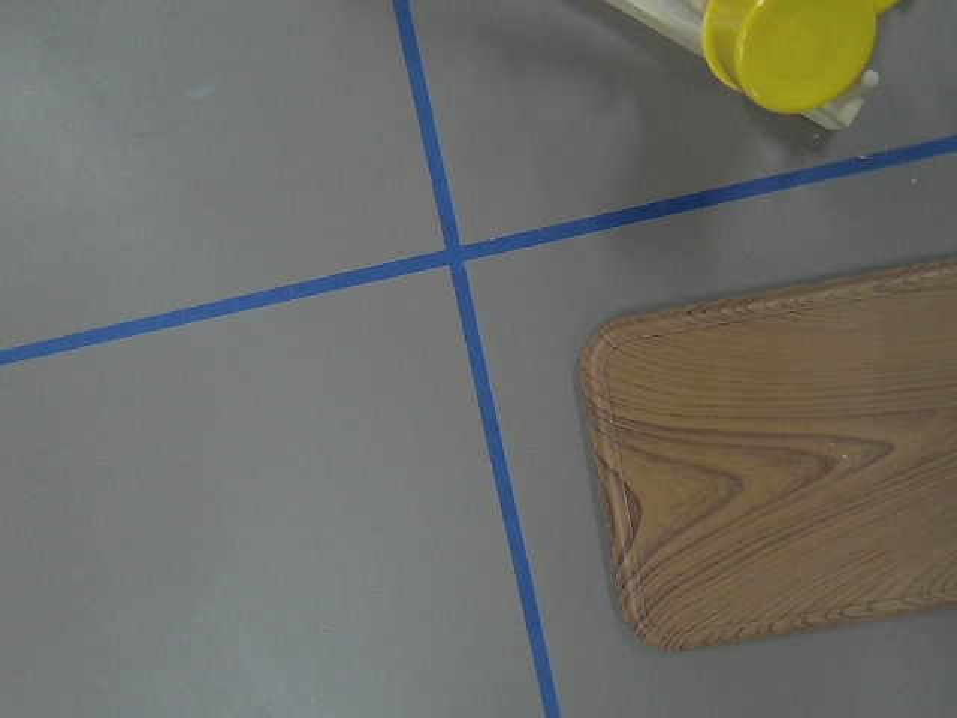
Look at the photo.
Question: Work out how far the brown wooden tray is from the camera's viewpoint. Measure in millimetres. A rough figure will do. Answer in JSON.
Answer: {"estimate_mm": 438}

